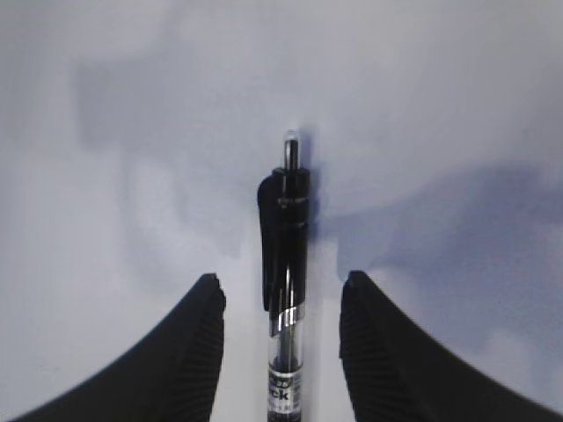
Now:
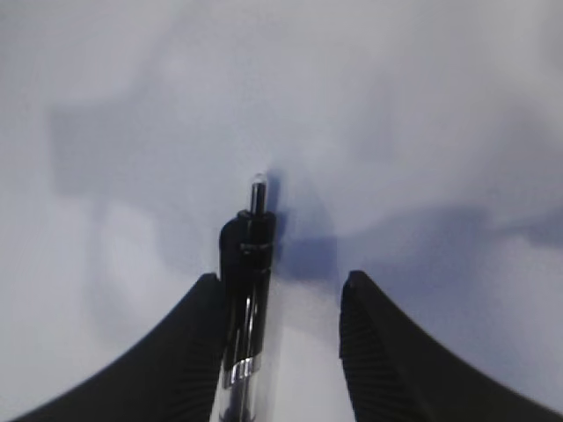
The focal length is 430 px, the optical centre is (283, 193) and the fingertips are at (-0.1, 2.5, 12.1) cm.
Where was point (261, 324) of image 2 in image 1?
[302, 276]
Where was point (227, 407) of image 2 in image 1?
[275, 355]
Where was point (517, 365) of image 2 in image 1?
out of view
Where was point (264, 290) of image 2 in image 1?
[302, 243]
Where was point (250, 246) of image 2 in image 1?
[286, 200]
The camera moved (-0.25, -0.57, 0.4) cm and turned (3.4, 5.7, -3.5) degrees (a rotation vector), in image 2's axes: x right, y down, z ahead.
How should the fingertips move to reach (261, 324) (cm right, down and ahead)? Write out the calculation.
Same point in image 1: (302, 276)
Lens distortion: small
Corrected for the turn = (302, 276) rotated by (-3.4, -5.7, 3.5) degrees = (253, 303)
Disparity in y = 303 - 324 = -21 px
Pixels from centre = 303 - 193 = 110 px
Depth = (focal length × move down - pixels from centre × move ahead) / disparity = (430 × (-0.57) - 110 × 0.4) / (-21) = (-245.1 - 44) / (-21) = -289.1 / (-21) = 13.8 cm
Right of the camera = (x - centre x) × depth / focal length = (261 - 283) × 13.8 / 430 = -0.7 cm
Down from the camera = (y - centre y) × depth / focal length = (324 - 193) × 13.8 / 430 = 4.2 cm
Offset = (right, down, depth) - fingertips = (-0.7, 4.2, 13.8) - (-0.1, 2.5, 12.1) = (-0.6, 1.7, 1.7) cm
Is that point where the fingertips would close? no
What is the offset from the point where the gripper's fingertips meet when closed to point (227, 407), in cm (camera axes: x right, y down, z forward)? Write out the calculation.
Same point in image 1: (275, 355)
Lens distortion: small
Corrected for the turn = (275, 355) rotated by (-3.4, -5.7, 3.5) degrees = (220, 384)
Disparity in y = 384 - 407 = -23 px
Pixels from centre = 384 - 193 = 191 px
Depth = (focal length × move down - pixels from centre × move ahead) / disparity = (430 × (-0.57) - 191 × 0.4) / (-23) = (-245.1 - 76.4) / (-23) = -321.5 / (-23) = 14.0 cm
Right of the camera = (x - centre x) × depth / focal length = (227 - 283) × 14.0 / 430 = -1.8 cm
Down from the camera = (y - centre y) × depth / focal length = (407 - 193) × 14.0 / 430 = 7.0 cm
Offset = (right, down, depth) - fingertips = (-1.8, 7.0, 14.0) - (-0.1, 2.5, 12.1) = (-1.7, 4.5, 1.9) cm
Is that point where the fingertips would close? no
